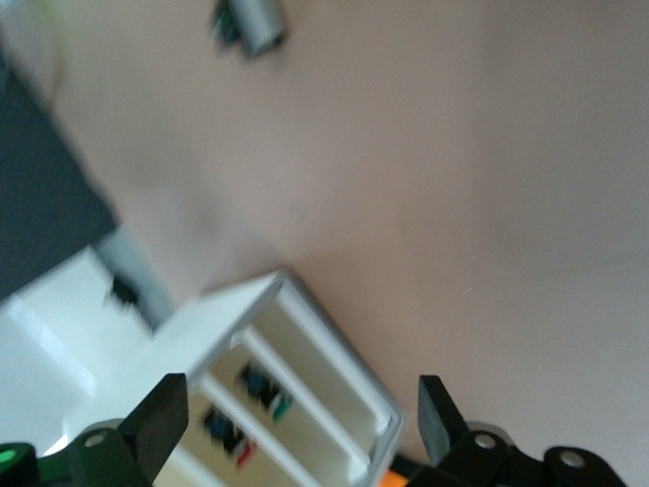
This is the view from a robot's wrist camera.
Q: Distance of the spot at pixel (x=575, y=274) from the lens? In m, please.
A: 0.270
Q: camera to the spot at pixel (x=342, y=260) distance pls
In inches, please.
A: 16.5
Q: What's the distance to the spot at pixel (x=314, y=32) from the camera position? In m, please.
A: 0.274
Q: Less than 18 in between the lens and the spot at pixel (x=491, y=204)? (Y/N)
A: Y.
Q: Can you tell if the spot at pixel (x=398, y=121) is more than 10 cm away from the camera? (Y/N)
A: Y.
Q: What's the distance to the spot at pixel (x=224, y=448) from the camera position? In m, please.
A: 0.486
